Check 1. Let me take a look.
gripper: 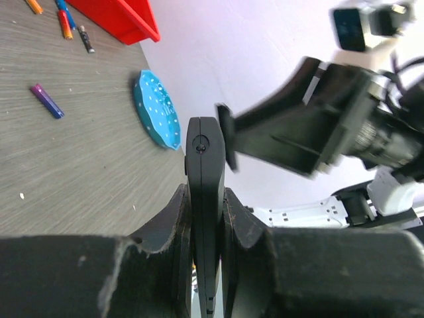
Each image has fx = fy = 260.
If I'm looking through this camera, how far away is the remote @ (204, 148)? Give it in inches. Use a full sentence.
The distance between the lens and the remote @ (204, 148) is 3.6 inches.

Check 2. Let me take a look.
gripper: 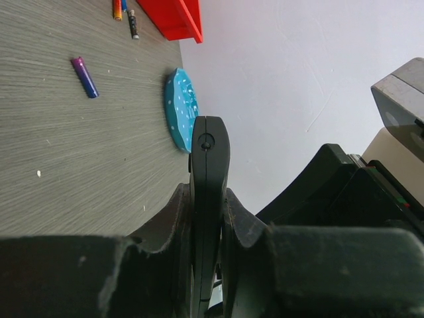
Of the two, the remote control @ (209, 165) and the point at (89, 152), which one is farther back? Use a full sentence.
Of the pair the remote control @ (209, 165) and the point at (89, 152), the one farther out is the point at (89, 152).

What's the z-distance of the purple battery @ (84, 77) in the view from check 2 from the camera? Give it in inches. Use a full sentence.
From where the picture was taken, the purple battery @ (84, 77) in the view from check 2 is about 10.6 inches away.

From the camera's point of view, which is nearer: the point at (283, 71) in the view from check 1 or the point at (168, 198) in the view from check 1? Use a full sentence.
Looking at the point at (283, 71) in the view from check 1 and the point at (168, 198) in the view from check 1, what sits nearer the lens is the point at (168, 198) in the view from check 1.

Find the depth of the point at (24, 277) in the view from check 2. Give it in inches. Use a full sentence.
In camera coordinates, the point at (24, 277) in the view from check 2 has a depth of 1.2 inches.

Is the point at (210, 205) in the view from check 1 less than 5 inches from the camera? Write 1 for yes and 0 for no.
1

